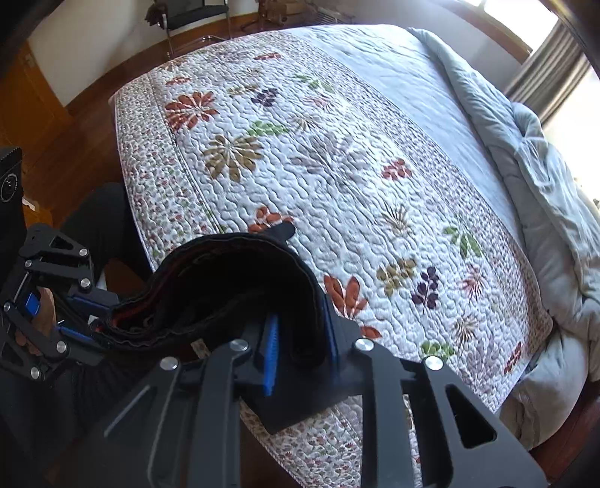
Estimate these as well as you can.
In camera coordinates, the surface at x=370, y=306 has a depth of 15.0 inches.
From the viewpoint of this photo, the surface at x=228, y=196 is 16.9 inches away.
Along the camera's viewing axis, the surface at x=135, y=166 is 16.6 inches out.
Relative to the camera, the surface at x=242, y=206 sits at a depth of 16.7 inches.
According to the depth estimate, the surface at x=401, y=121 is 22.5 inches from the camera.
